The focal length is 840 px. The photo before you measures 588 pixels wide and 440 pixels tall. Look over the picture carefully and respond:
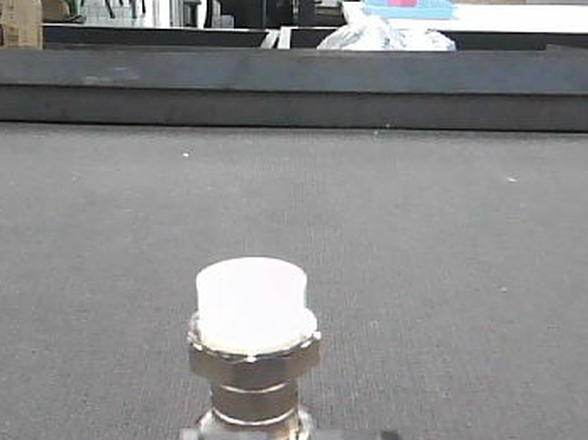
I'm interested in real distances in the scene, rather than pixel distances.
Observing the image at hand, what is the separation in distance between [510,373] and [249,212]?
29.0 cm

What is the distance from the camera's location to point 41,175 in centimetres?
75.4

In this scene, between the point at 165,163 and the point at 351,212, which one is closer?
the point at 351,212

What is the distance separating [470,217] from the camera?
674 mm

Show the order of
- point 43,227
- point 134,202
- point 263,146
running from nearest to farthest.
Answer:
point 43,227
point 134,202
point 263,146

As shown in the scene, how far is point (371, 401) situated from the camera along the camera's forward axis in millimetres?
413

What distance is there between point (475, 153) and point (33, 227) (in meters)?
0.437

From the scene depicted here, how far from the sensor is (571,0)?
10.061 ft

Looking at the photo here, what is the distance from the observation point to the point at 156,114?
0.920 metres

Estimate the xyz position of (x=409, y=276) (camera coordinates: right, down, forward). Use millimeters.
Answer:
(78, 38, 563)

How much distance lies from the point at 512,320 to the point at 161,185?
0.349m

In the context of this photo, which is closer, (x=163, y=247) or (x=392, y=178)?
(x=163, y=247)

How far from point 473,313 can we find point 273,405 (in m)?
0.240

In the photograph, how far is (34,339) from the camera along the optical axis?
0.471 m

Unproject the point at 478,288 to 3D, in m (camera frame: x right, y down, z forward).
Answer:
(0.120, 0.045, 0.544)

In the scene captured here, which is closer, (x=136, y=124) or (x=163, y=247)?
(x=163, y=247)

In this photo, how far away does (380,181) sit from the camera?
752 millimetres

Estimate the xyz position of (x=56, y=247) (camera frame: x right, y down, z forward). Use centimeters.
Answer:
(-17.0, 2.0, 60.1)

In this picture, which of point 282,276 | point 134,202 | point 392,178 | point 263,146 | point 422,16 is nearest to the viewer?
point 282,276

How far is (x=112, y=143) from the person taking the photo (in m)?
0.851

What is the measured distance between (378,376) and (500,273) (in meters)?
0.168

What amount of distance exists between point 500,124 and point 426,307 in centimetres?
45.8

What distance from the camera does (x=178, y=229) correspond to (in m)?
0.637
